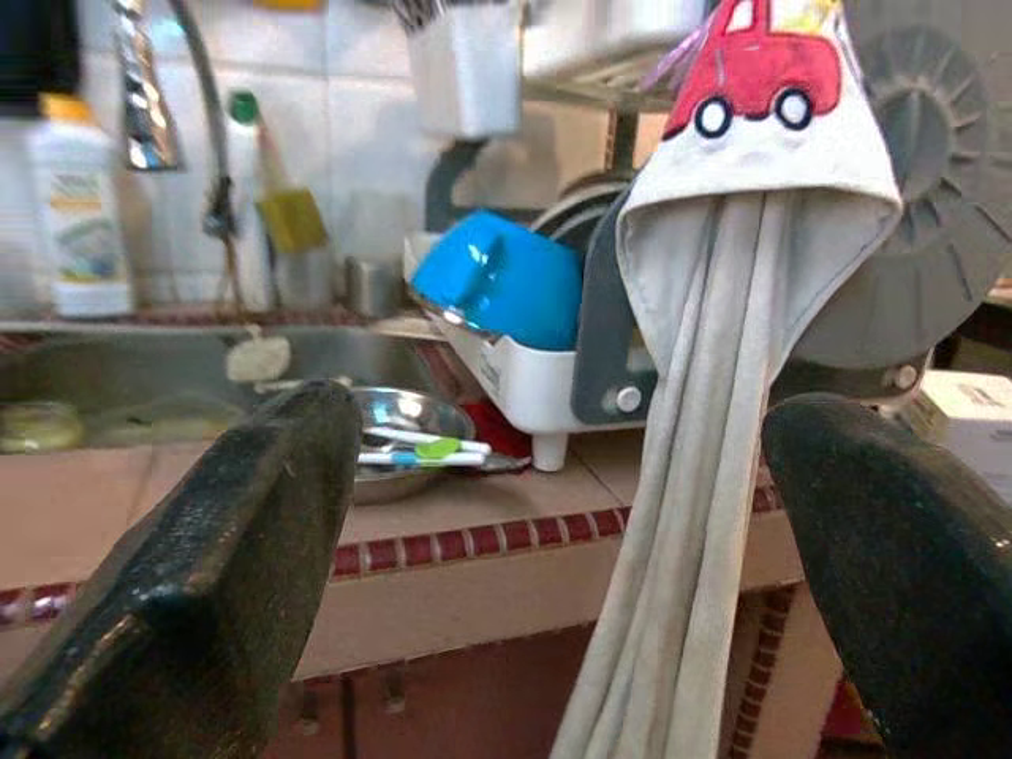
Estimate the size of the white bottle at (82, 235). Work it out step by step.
Physical size ≈ 22.6 cm
Opposite edges: (66, 97), (92, 317)
Size in the image = √((92 - 66)² + (317 - 97)²) = 222 px
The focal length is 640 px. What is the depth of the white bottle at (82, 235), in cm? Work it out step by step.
Depth = focal length · physical size / size in the image = 640 · 22.6 / 222 = 65.2 cm
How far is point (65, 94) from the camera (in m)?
0.665
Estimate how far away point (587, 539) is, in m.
0.387
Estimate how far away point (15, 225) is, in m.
0.714
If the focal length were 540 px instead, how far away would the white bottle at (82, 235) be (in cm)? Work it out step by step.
Depth = focal length · physical size / size in the image = 540 · 22.6 / 222 = 55.0 cm
